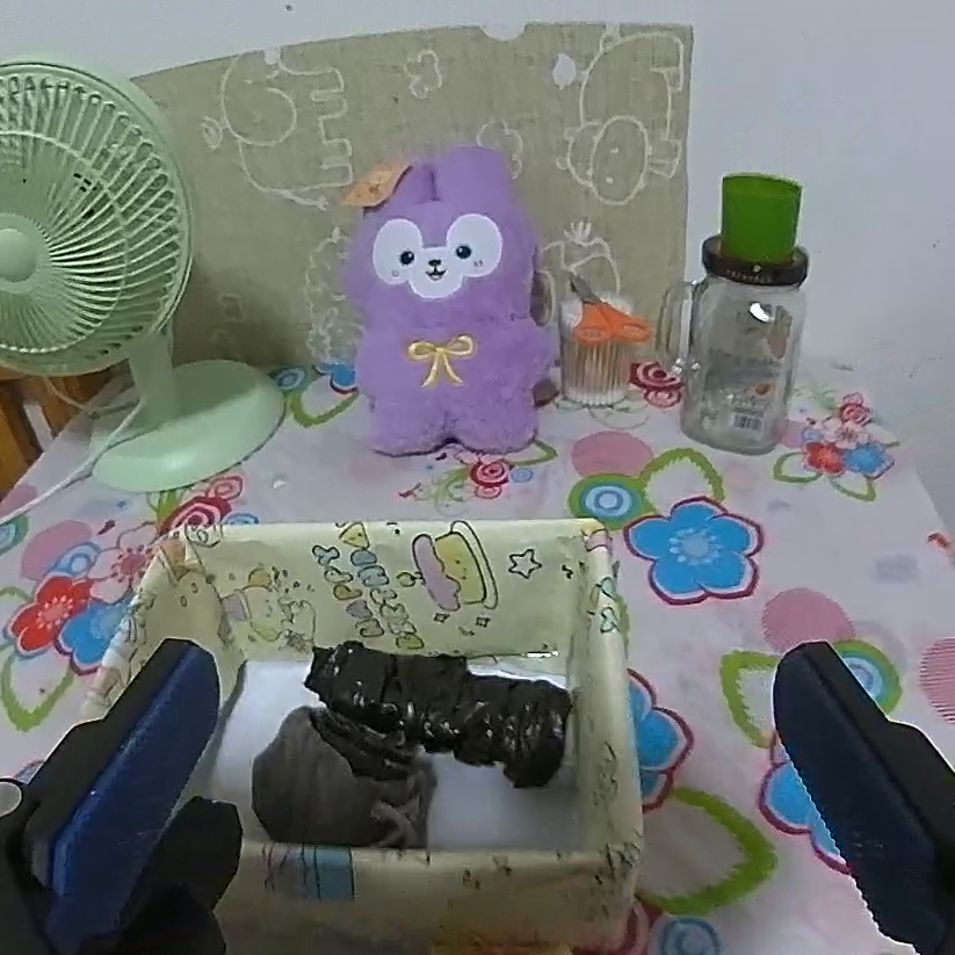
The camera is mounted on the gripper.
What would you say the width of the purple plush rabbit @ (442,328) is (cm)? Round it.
Around 12 cm, I'd say.

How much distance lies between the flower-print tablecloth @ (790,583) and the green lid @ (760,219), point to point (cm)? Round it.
About 22 cm, straight-line.

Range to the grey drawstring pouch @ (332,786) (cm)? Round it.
About 24 cm from the camera.

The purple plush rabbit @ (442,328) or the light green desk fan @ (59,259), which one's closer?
Going with the light green desk fan.

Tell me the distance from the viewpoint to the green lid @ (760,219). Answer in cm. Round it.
About 41 cm.

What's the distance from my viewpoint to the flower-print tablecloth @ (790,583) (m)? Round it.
Close to 0.39 m.

